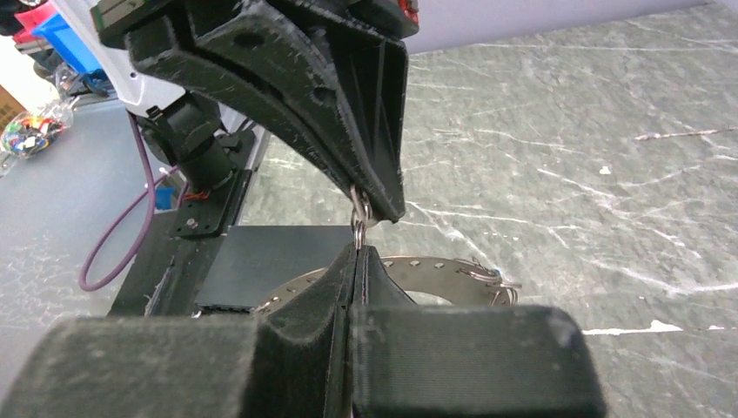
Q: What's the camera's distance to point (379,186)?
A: approximately 16.4 cm
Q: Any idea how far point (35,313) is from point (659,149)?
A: approximately 75.2 cm
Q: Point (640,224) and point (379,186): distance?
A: approximately 32.9 cm
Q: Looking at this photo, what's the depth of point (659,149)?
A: approximately 42.0 cm
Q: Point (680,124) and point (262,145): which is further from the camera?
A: point (262,145)
